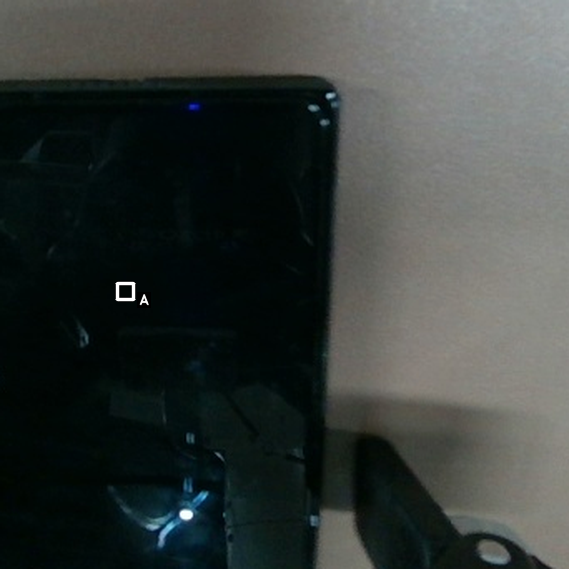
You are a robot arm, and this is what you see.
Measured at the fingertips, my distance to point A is 7.0 centimeters.
